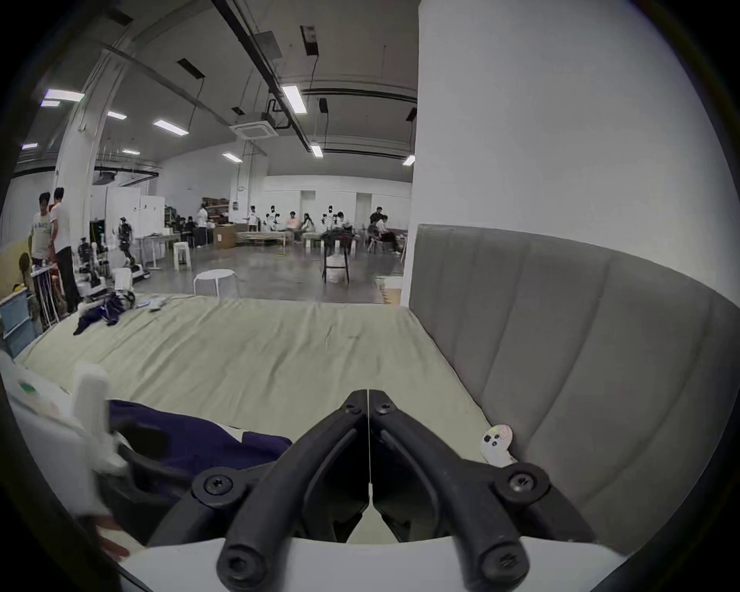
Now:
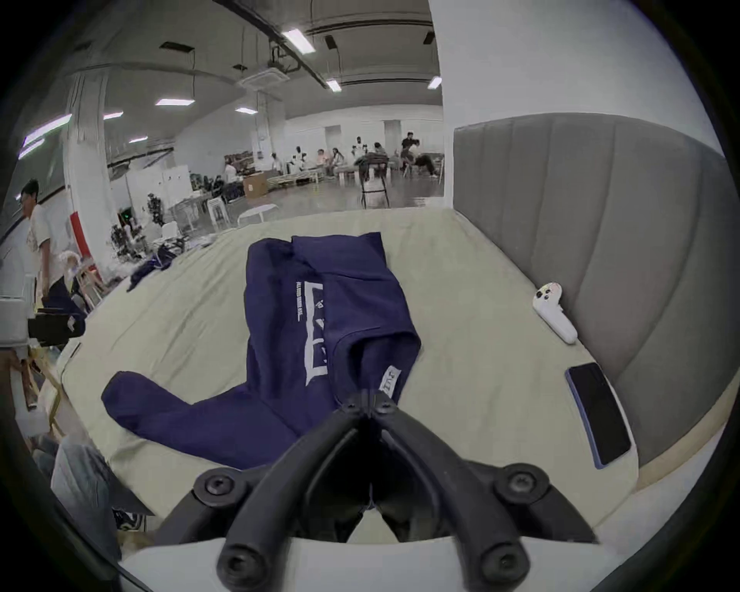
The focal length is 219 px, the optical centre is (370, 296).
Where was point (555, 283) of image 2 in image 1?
[506, 426]
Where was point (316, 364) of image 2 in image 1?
hidden
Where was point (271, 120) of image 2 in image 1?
[253, 173]
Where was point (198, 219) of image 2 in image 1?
[163, 257]
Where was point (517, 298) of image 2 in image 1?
[463, 440]
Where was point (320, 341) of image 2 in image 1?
hidden
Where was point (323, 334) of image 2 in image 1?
hidden
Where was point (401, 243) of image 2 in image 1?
[346, 362]
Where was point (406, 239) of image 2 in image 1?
[352, 355]
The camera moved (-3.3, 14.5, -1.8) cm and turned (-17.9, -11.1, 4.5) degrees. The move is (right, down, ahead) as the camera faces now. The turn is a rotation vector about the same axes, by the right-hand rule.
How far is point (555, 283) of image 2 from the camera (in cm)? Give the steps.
Match in image 1: (506, 426)
Lens distortion: too large to triangulate
Depth by eye ~ 32.3 cm
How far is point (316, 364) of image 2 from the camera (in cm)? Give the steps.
Match in image 1: hidden, so can't triangulate
Depth by eye ~ 28.6 cm
